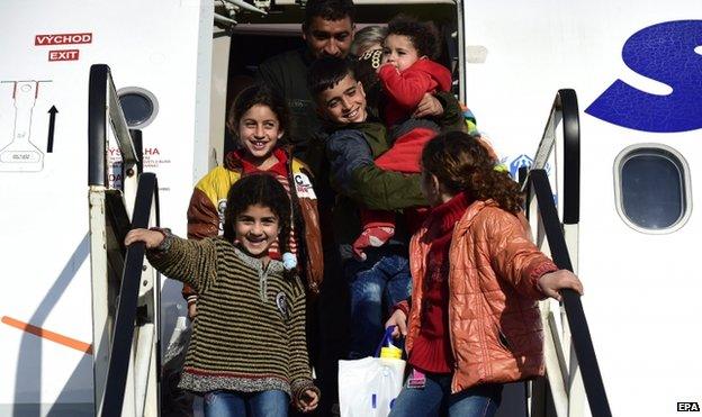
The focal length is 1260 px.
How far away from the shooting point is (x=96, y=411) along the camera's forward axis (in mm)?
5508

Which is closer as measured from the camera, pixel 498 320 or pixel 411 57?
pixel 498 320

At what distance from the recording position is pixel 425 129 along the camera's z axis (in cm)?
616

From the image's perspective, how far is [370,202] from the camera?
5906mm

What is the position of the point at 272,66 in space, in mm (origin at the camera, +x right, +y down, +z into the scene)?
(-466, -844, 7473)

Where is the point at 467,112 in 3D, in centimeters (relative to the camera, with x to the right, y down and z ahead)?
(62, -51, 664)

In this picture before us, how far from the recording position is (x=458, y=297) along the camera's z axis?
5.12 m

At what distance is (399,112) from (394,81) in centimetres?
22

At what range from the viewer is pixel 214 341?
530 centimetres

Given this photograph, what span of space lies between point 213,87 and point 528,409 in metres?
3.40

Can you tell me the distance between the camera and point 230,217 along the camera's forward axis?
555 centimetres

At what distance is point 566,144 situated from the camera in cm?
564

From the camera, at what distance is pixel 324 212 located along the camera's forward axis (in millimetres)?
6684

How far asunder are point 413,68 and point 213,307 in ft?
5.78

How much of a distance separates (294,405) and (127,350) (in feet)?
3.08

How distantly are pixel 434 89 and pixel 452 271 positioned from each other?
4.88 feet

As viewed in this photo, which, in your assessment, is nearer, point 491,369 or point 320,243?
point 491,369

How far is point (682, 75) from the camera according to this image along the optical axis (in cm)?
738

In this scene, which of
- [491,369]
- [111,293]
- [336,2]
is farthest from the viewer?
[336,2]

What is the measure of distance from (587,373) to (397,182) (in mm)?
1571

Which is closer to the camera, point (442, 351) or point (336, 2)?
point (442, 351)

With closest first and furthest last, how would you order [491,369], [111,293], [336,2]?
[491,369], [111,293], [336,2]

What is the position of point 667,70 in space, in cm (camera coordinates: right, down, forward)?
(186, -81, 739)
